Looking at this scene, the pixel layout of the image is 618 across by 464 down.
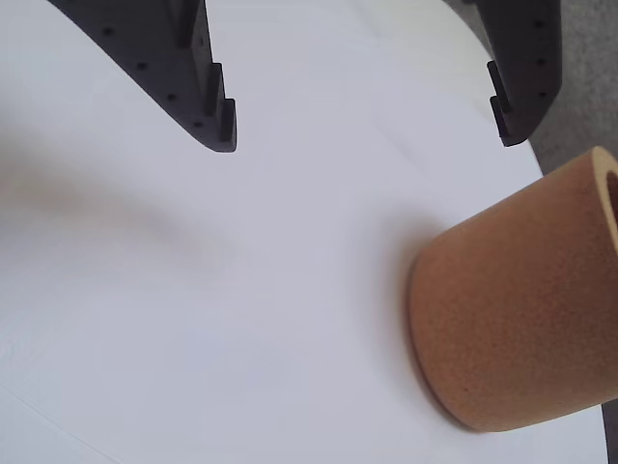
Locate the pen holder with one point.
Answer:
(512, 318)

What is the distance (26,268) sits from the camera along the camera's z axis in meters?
0.12
